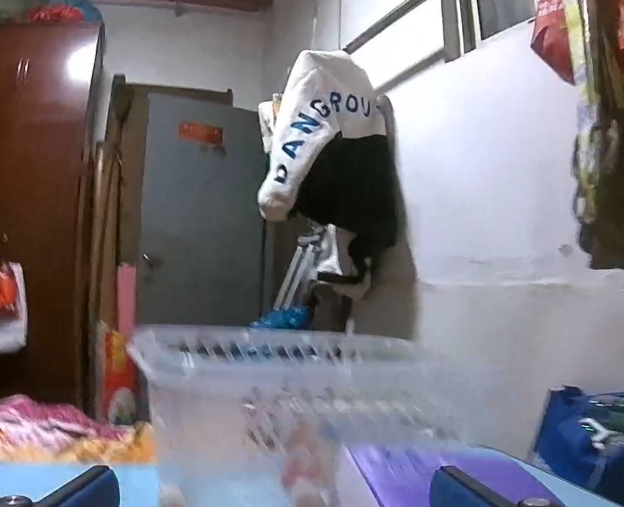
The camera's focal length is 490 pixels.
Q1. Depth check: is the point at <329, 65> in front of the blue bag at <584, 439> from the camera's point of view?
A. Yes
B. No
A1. B

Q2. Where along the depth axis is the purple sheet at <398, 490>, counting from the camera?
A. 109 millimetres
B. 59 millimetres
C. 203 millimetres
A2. C

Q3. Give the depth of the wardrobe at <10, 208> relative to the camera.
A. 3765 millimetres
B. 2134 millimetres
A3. B

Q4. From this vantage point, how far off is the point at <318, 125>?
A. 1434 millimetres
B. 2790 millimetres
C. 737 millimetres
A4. A

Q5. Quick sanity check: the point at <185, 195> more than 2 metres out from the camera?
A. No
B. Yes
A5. B

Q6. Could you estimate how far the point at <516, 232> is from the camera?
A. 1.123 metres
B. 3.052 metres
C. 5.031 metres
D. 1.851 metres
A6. A

